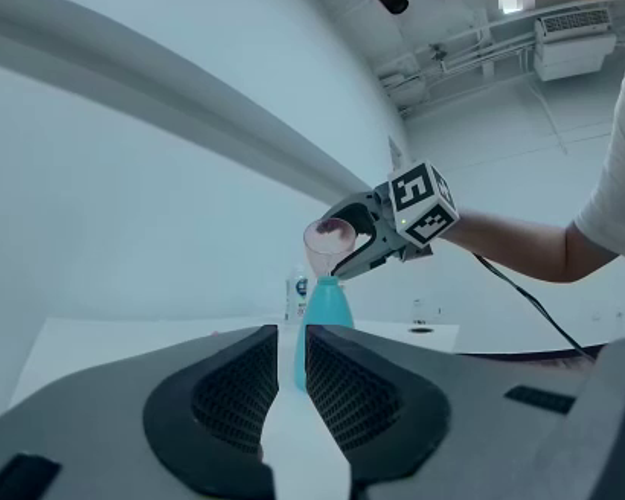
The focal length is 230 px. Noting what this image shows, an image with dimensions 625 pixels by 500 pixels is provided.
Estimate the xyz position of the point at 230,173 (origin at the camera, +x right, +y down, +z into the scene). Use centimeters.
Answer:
(-30.2, -28.2, 78.5)

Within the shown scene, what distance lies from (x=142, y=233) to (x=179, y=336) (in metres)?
0.31

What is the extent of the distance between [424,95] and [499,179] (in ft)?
4.49

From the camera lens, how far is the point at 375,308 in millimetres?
1738

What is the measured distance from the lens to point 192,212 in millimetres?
666

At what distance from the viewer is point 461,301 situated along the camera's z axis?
2230 mm

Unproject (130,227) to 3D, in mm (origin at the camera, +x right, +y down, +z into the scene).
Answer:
(-490, -46, 514)

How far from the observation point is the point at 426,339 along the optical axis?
1.670 ft

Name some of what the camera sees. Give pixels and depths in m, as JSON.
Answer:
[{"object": "container", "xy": [331, 299], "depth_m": 0.286}, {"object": "cup", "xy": [328, 241], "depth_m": 0.345}]

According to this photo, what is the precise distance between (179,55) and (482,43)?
9.811 feet

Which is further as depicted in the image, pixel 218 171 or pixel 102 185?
pixel 218 171

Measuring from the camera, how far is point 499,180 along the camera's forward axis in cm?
210.8

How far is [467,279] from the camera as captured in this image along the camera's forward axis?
7.302 ft

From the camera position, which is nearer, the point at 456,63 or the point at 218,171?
the point at 218,171

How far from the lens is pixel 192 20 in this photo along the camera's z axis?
47.2 centimetres

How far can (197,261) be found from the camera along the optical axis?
26.51 inches

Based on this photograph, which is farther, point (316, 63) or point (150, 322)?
point (316, 63)

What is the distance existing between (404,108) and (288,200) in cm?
265.5
